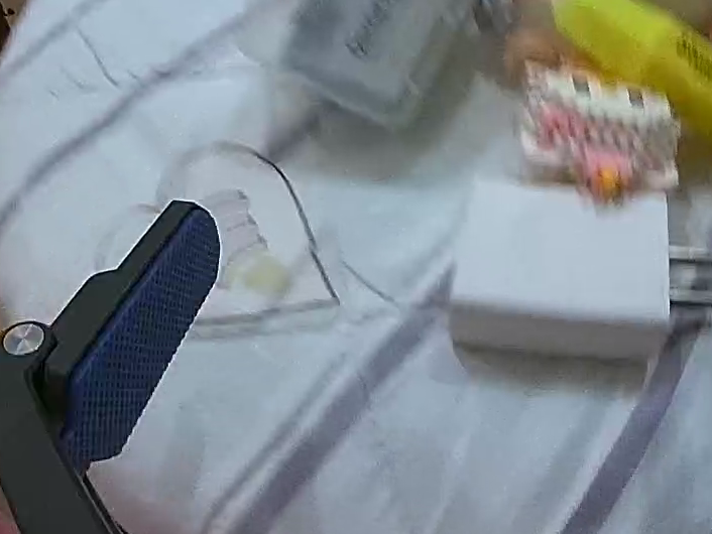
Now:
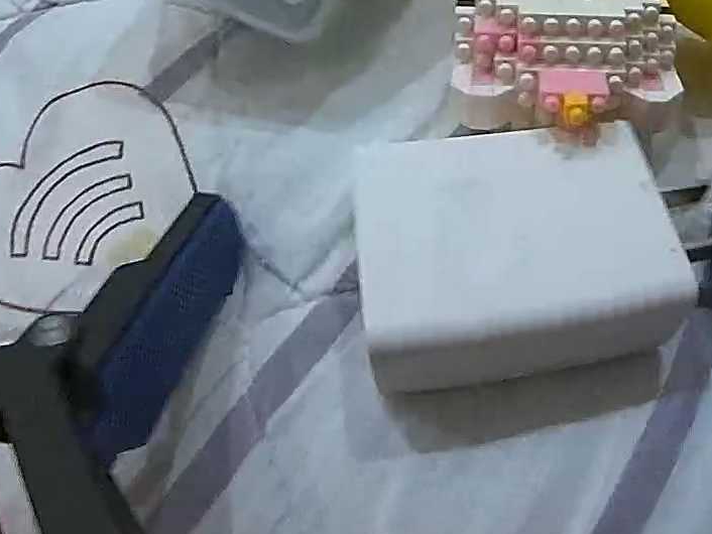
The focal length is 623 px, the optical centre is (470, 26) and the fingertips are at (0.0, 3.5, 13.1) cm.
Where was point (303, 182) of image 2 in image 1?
[394, 227]
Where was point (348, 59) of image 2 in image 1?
[424, 135]
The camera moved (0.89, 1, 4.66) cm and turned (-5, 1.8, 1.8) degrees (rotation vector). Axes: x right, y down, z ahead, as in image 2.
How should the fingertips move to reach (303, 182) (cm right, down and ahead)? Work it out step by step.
In image 1: (394, 227)
Lens distortion: small
Corrected for the turn = (394, 227) rotated by (5, -1.8, -1.8) degrees = (382, 172)
Shift in x = 382 - 303 = 79 px
Pixels from centre = 382 - 470 = -88 px
Depth = (focal length × move right - pixels from centre × move ahead) / shift = (623 × 0.89 - (-88) × 4.66) / 79 = (554.47 - (-410.08)) / 79 = 964.55 / 79 = 12.2 cm
Right of the camera ≈ -3.4 cm
Down from the camera ≈ 3.2 cm
Offset = (right, down, depth) - fingertips = (-3.4, 3.2, 12.2) - (0.0, 3.5, 13.1) = (-3.4, -0.3, -0.9) cm
If I closed now, would that point be between the fingertips? maybe
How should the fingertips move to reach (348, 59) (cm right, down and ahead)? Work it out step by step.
In image 1: (424, 135)
Lens distortion: small
Corrected for the turn = (424, 135) rotated by (5, -1.8, -1.8) degrees = (407, 82)
Shift in x = 407 - 348 = 59 px
Pixels from centre = 407 - 470 = -63 px
Depth = (focal length × move right - pixels from centre × move ahead) / shift = (623 × 0.89 - (-63) × 4.66) / 59 = (554.47 - (-293.58)) / 59 = 848.05 / 59 = 14.4 cm
Right of the camera = (x - centre x) × depth / focal length = (348 - 470) × 14.4 / 623 = -2.8 cm
Down from the camera = (y - centre y) × depth / focal length = (59 - 26) × 14.4 / 623 = 0.8 cm
Offset = (right, down, depth) - fingertips = (-2.8, 0.8, 14.4) - (0.0, 3.5, 13.1) = (-2.8, -2.7, 1.3) cm
If I closed now, would that point be between the fingertips? no
